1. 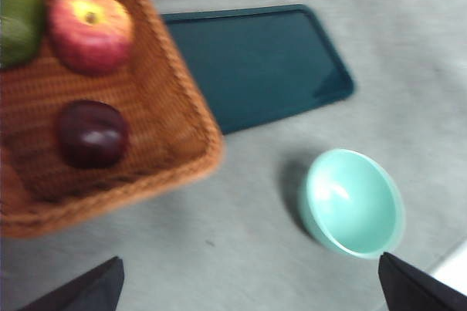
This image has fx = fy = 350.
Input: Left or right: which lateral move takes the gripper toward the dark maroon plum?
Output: left
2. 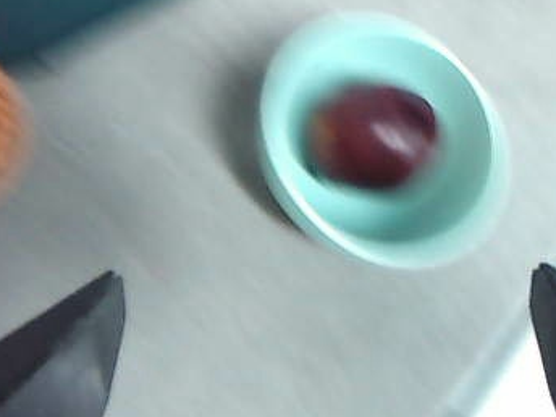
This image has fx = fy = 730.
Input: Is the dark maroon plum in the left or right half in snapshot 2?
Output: right
